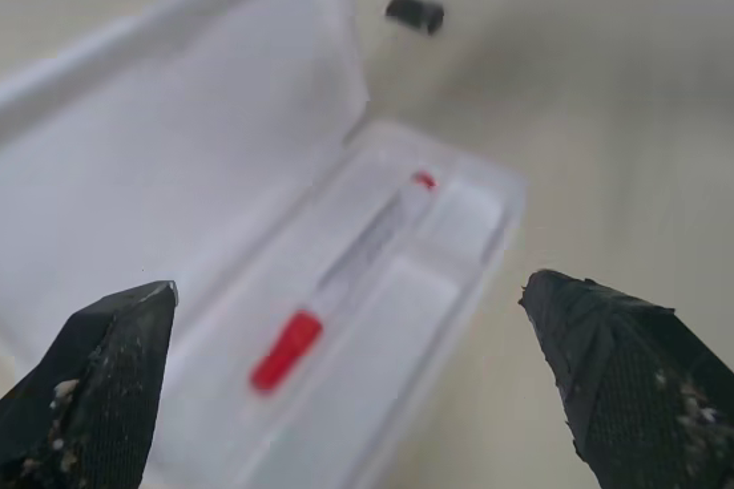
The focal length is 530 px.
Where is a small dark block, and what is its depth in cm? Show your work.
Position in the image: (414, 13)
Opposite edges: (389, 4), (443, 22)
Size in pixels = √((443 − 389)² + (22 − 4)²) = 57 px
True size ≈ 4.1 cm
Distance from the camera = focal length × true size ÷ size in pixels = 530 × 4.1 ÷ 57 = 38.1 cm
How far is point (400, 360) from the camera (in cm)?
19.5
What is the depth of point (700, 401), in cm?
6.1
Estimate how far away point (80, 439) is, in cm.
6.2
